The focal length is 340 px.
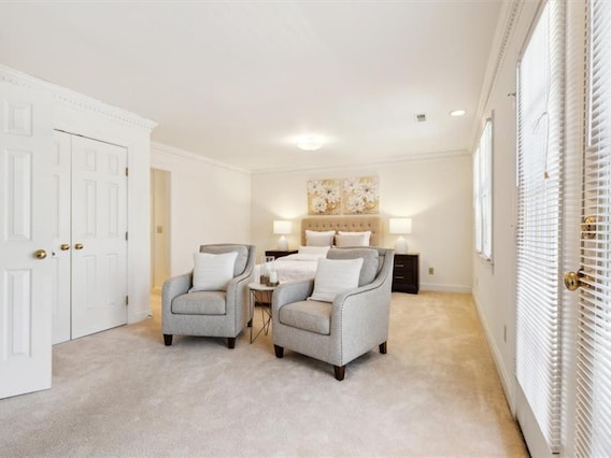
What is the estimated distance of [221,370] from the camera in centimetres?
253

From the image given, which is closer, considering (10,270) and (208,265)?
(10,270)

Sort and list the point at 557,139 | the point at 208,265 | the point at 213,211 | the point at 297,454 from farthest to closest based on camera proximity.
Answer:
the point at 213,211 → the point at 208,265 → the point at 297,454 → the point at 557,139

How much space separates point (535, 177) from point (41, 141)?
2905mm

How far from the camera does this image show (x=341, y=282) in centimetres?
282

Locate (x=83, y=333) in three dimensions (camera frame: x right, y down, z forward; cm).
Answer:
(-223, 105, 328)

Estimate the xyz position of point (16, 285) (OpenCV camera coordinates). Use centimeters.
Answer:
(-187, 37, 210)

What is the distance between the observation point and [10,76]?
270 cm

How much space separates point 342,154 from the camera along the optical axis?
19.1ft

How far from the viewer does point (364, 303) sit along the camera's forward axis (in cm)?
261

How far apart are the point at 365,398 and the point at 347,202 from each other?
4526 millimetres

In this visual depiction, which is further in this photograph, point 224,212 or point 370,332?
point 224,212

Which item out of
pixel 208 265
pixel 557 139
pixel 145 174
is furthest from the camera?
pixel 145 174

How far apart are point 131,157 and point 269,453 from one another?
342 cm

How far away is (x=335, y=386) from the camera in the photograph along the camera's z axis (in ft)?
7.53

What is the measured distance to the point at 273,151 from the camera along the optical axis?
549 centimetres

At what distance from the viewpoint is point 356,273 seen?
282cm

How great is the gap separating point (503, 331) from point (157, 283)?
522 cm

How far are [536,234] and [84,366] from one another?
124 inches

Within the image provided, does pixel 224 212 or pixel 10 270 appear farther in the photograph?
pixel 224 212

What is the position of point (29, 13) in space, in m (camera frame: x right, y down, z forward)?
(-1.71, -1.34, 2.02)

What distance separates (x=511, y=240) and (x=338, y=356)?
53.1 inches

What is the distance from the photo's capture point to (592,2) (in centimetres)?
99
